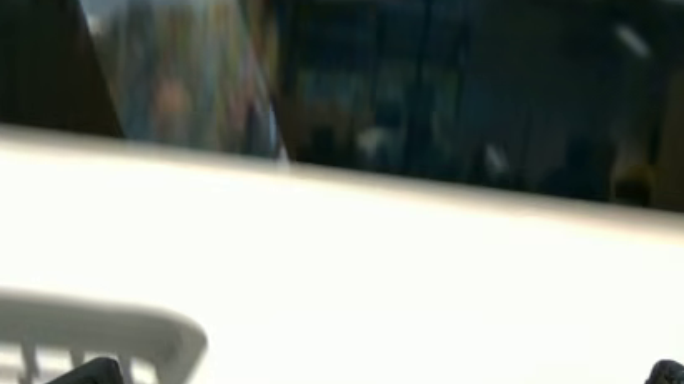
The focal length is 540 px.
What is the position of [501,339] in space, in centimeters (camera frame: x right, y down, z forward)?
(21.9, 20.3, 72.5)

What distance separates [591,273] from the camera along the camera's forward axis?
0.721m

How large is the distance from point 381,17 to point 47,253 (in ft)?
1.723

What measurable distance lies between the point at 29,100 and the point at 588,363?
82.7 cm

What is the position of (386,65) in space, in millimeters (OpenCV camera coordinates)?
(61, -170, 729)

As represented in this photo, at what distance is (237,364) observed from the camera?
71.7 centimetres

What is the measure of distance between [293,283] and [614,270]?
0.441 metres

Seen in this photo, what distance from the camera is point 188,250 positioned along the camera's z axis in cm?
70.3

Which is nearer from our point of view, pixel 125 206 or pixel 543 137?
pixel 125 206

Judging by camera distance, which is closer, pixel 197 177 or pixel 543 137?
pixel 197 177

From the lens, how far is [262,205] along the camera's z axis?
702 millimetres

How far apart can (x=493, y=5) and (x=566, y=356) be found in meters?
0.497

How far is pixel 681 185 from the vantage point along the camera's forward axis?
76.2 centimetres

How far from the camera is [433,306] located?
2.355ft

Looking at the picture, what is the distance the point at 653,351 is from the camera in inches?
28.88

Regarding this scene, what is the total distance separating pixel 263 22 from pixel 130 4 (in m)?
0.167

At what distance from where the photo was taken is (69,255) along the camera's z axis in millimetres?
701

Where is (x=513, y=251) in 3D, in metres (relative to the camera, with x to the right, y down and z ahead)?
(0.232, 0.081, 0.715)

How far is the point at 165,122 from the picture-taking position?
0.721m

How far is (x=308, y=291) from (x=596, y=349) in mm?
411
